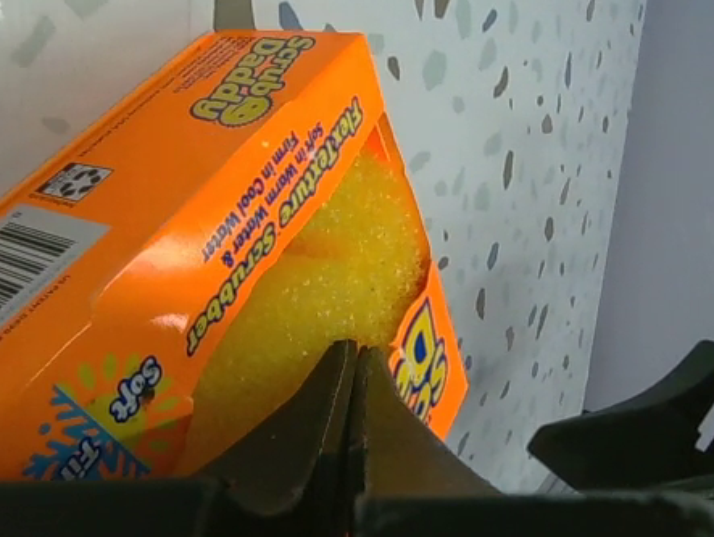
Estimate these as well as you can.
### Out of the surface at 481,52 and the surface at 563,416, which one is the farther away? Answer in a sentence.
I think the surface at 563,416.

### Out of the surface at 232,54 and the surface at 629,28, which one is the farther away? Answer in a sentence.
I think the surface at 629,28.

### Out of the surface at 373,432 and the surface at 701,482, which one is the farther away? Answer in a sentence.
I think the surface at 701,482.

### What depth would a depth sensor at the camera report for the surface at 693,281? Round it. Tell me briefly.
Estimated at 23 in.

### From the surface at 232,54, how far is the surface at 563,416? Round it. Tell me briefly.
Somewhere around 20 in.

